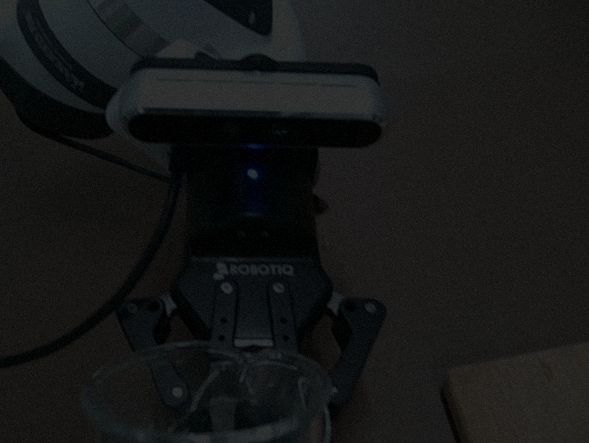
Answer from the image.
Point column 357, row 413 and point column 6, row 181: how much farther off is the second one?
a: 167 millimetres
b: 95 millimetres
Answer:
a
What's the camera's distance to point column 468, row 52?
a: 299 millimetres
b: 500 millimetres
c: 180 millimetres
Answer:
b
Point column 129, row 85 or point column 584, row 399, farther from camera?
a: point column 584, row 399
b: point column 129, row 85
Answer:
a
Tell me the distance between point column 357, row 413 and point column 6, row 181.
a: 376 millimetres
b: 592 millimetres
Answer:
a
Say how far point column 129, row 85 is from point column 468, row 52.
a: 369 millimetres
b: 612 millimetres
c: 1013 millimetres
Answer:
a
